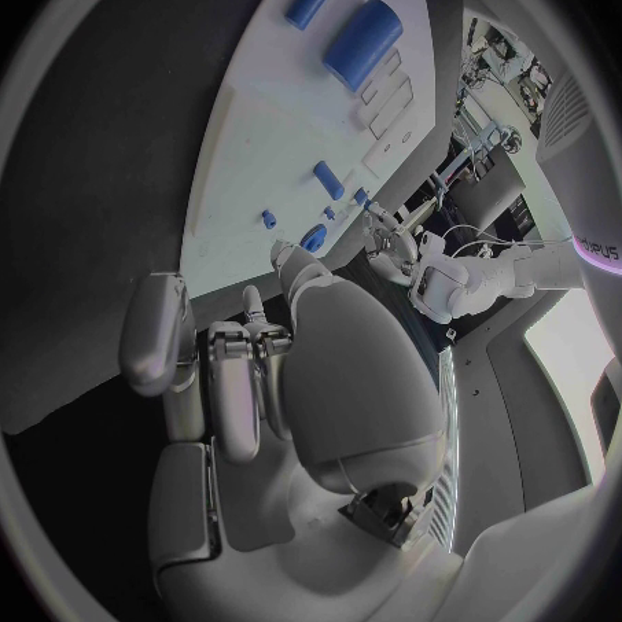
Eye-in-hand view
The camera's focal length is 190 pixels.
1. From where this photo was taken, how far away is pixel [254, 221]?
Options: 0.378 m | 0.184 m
0.184 m
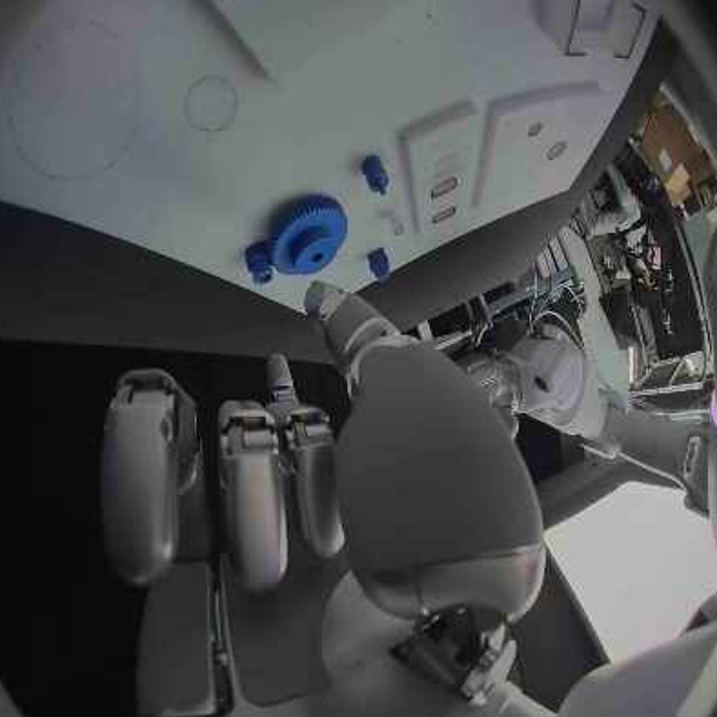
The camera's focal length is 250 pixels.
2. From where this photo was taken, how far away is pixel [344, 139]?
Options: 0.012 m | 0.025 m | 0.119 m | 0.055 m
0.119 m
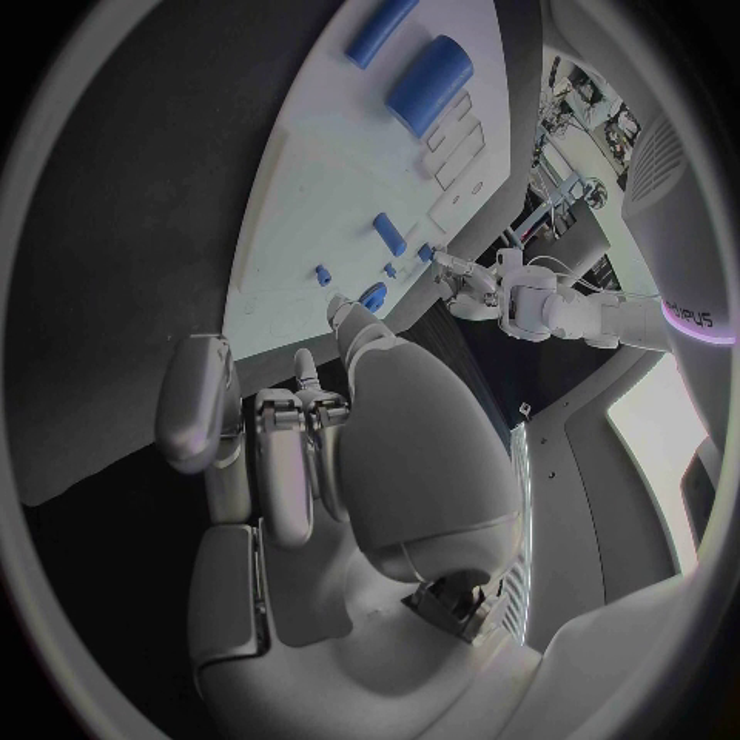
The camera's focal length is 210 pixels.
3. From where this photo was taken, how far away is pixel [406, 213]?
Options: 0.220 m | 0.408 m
0.220 m
